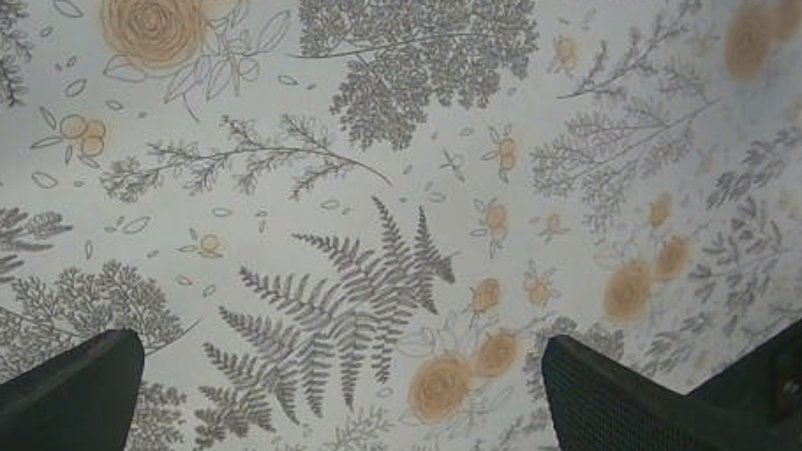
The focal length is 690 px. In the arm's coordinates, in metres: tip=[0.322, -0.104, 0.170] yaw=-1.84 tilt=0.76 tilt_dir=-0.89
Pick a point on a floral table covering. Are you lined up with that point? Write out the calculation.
Floral table covering: pixel (349, 117)
Spot straight below the gripper: (154, 215)
Error right in the image ≈ 0.091 m
Error up in the image ≈ 0.036 m
Image right, in the arm's axes = (cos(yaw), sin(yaw)) = (cos(-1.84), sin(-1.84)) = (-0.266, -0.964)
Image up, in the arm's axes = (-sin(yaw), cos(yaw)) = (0.964, -0.266)
Move = error right × image right + error up × image up = 0.091 × (-0.266, -0.964) + 0.036 × (0.964, -0.266) = (0.010, -0.097) m
New position = tip + move = (0.322, -0.104) + (0.010, -0.097) = (0.332, -0.201) m
Length of the move = √(0.010² + (-0.097)²) = 0.098 m
Lined up (within 0.02 m)? 0.098 ≥ 0.02, so no
